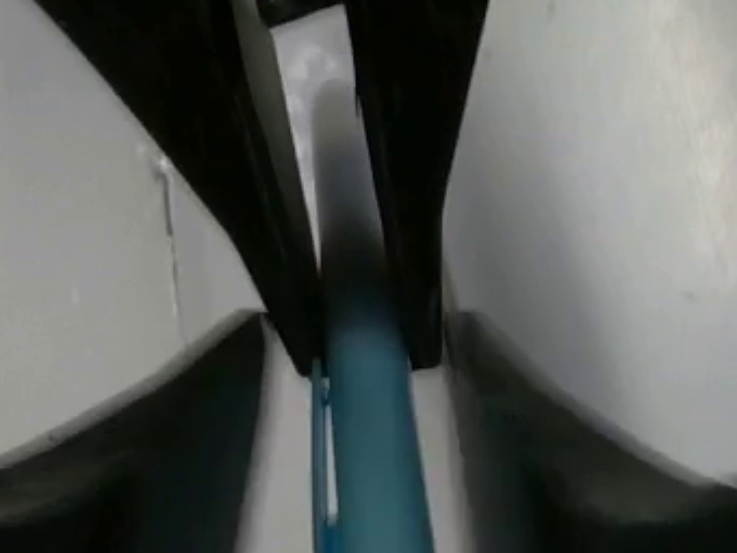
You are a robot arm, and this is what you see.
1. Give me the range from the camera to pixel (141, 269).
19.9 inches
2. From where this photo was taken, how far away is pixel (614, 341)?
15.8 inches
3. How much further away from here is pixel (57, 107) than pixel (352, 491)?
16.4 inches
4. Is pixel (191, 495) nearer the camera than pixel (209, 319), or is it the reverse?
pixel (191, 495)
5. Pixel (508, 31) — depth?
17.3 inches
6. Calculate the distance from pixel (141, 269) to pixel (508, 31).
9.9 inches
